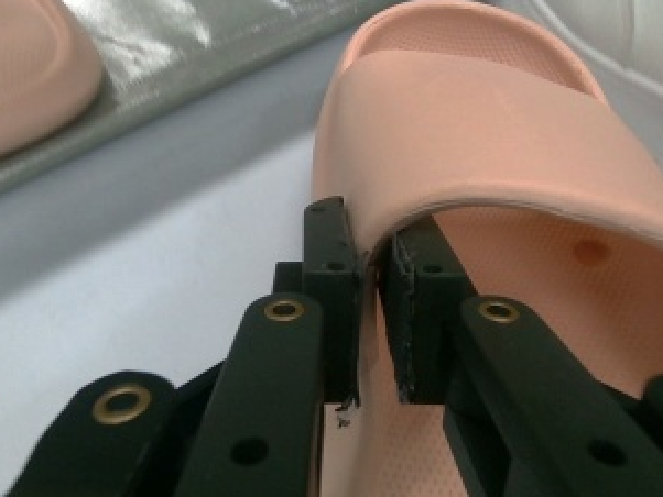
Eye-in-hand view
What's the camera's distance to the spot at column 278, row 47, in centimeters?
23.2 centimeters

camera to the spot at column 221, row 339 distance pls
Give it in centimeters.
16.5 centimeters

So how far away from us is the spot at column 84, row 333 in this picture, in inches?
6.5 inches

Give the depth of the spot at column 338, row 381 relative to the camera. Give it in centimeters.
8.5 centimeters

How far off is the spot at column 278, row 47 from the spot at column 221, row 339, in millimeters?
147 millimeters

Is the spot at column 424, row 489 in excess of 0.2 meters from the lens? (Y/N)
N

